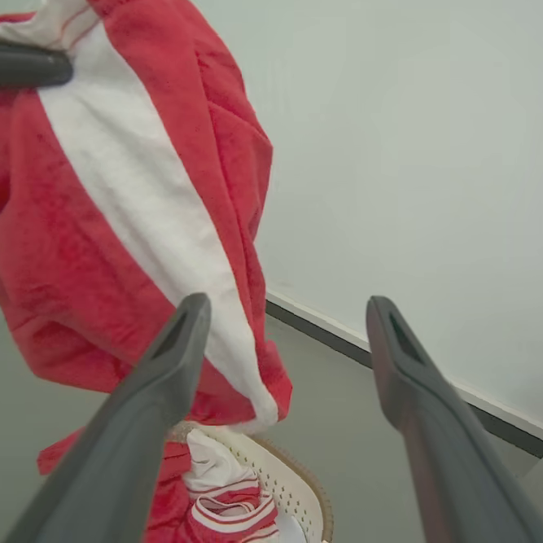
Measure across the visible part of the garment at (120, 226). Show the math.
Physical span ≈ 12.6 cm
Endpoints: (8, 325), (253, 111)
Apparent span = √((253 - 8)² + (325 - 111)²) = 325 px
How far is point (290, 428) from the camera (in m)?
0.706
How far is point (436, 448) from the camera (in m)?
0.069
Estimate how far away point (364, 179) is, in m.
0.696
